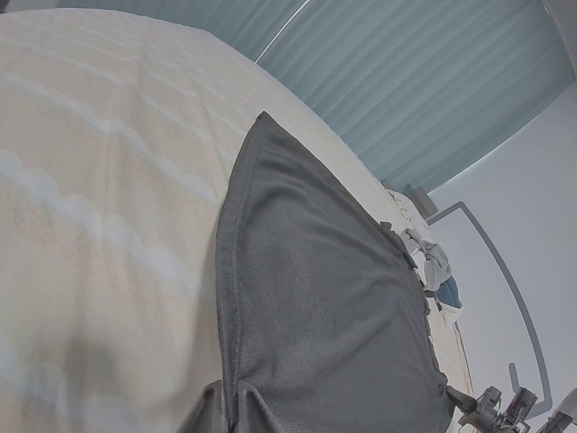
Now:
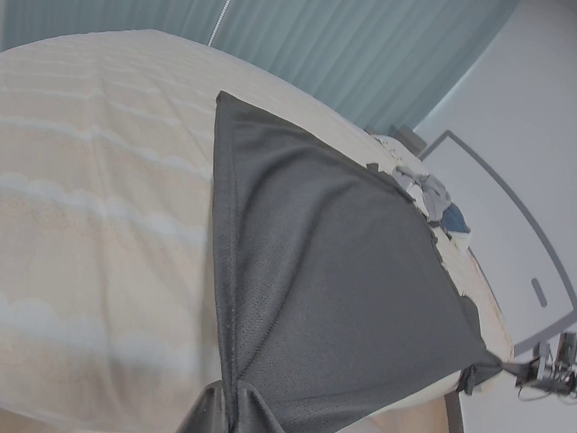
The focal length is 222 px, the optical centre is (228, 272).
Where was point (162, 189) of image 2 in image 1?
[173, 216]
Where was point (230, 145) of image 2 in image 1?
[257, 179]
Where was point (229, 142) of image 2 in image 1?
[257, 175]
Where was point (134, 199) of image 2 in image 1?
[138, 224]
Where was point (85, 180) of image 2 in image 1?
[87, 184]
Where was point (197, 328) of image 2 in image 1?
[177, 401]
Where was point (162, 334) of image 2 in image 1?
[137, 402]
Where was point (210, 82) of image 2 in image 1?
[249, 100]
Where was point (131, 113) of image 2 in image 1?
[161, 114]
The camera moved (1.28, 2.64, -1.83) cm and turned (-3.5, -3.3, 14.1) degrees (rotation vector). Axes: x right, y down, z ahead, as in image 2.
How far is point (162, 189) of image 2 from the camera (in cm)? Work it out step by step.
Same point in image 1: (173, 216)
Lens distortion: too large to triangulate
Depth: about 15.2 cm
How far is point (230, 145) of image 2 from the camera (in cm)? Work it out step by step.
Same point in image 1: (257, 179)
Lens distortion: too large to triangulate
Depth: about 21.4 cm
